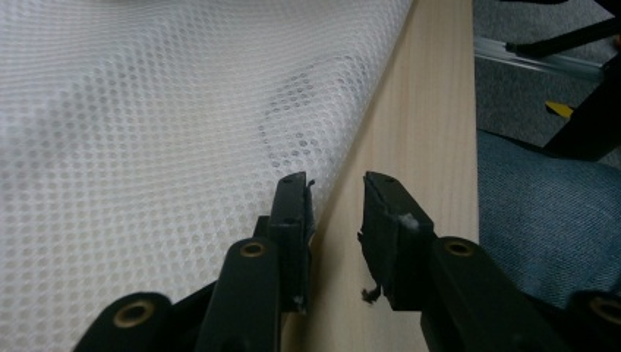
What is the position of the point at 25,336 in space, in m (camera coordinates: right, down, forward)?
(-0.090, 0.051, 0.100)

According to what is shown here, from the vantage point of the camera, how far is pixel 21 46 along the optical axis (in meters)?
0.149

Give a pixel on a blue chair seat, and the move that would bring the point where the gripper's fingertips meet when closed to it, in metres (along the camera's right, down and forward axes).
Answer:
(544, 220), offset (0.116, 0.016, 0.056)

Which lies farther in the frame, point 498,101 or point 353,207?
point 498,101

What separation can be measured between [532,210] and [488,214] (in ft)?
0.071

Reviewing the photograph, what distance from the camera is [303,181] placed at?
0.315ft

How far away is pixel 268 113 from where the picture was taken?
14.6 centimetres

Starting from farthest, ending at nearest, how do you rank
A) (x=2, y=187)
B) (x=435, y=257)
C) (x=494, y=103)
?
1. (x=494, y=103)
2. (x=2, y=187)
3. (x=435, y=257)

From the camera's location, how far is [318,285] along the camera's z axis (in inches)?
4.69

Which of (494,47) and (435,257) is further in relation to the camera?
(494,47)

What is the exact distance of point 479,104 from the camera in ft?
3.056

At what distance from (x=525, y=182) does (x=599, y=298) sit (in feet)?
0.446

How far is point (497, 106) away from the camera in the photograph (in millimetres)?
937

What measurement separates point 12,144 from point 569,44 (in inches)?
49.45

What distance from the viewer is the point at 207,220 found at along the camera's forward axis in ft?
0.363

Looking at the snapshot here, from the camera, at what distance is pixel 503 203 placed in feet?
0.590

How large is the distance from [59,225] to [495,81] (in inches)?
44.50

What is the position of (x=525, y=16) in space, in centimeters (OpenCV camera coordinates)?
(75.5, -56.1, 111.0)
